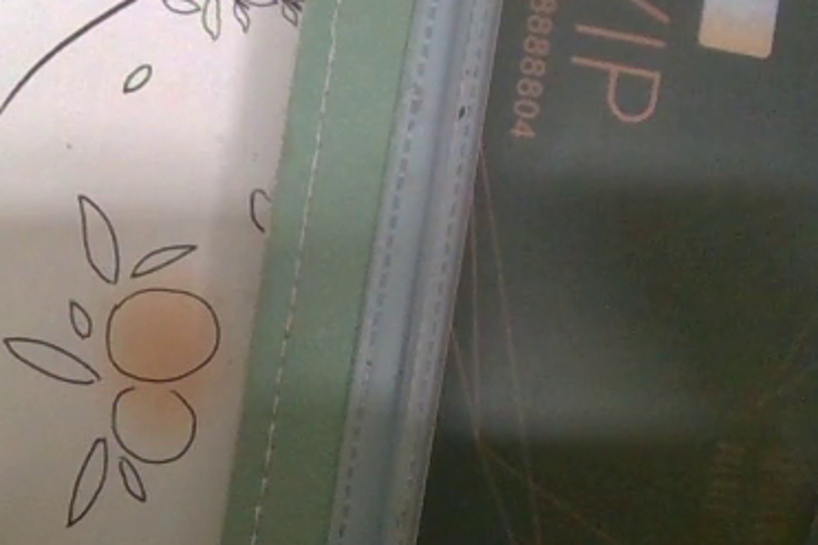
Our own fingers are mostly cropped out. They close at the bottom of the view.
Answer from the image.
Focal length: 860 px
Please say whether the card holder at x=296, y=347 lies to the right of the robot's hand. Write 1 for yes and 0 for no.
0
